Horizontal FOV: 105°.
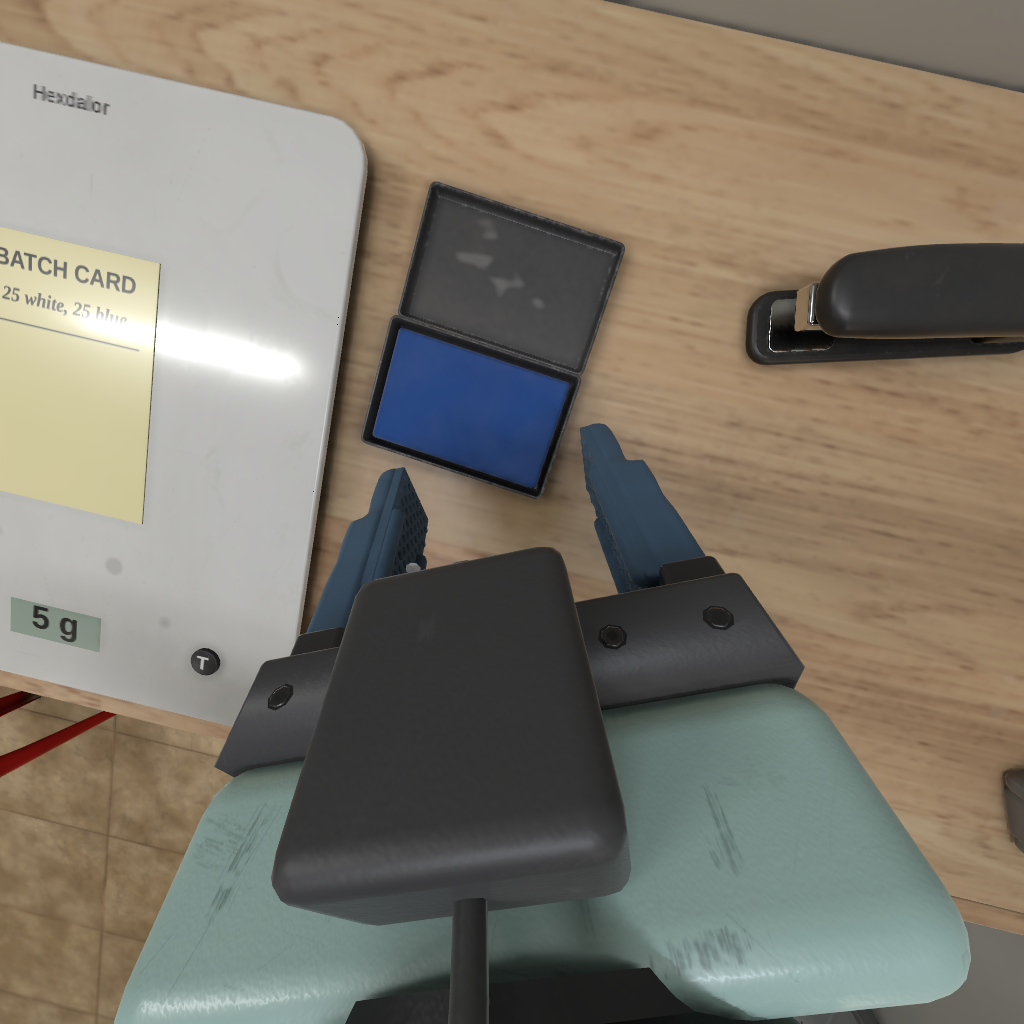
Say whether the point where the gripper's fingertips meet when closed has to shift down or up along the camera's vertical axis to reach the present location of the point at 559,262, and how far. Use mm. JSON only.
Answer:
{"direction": "up", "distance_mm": 124}

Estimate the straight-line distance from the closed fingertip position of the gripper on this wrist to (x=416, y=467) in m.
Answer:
0.10

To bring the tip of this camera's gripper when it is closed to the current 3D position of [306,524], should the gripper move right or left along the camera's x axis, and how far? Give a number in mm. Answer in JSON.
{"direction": "left", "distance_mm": 117}

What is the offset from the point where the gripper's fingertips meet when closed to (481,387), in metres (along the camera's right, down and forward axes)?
(-0.012, -0.055, 0.061)

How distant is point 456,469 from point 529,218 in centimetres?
14.1

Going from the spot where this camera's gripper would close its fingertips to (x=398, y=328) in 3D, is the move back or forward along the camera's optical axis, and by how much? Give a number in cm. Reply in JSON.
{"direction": "forward", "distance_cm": 6.6}

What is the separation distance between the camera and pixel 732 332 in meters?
0.22

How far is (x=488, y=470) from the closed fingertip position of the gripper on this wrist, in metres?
0.07

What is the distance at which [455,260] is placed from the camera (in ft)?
0.72

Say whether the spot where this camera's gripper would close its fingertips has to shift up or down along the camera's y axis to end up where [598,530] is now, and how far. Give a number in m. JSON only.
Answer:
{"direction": "down", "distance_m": 0.021}

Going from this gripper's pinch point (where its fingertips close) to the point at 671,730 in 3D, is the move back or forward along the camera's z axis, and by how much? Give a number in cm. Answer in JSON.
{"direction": "back", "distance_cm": 10.4}

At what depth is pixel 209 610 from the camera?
9.64 inches

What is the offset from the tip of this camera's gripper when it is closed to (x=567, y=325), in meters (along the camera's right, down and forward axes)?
(0.037, -0.091, 0.064)

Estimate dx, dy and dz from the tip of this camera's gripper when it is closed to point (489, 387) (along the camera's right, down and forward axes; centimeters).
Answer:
(-0.7, -5.5, 6.1)

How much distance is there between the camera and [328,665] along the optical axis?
0.07 m

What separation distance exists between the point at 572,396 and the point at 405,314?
4.20 inches

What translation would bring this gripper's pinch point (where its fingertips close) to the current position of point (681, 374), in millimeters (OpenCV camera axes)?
(103, -65, 68)

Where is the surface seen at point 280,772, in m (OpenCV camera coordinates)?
(-0.036, 0.041, 0.061)

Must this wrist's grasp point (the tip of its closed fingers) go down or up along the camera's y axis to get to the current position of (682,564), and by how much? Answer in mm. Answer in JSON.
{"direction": "down", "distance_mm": 26}

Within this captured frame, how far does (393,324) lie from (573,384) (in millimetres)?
105
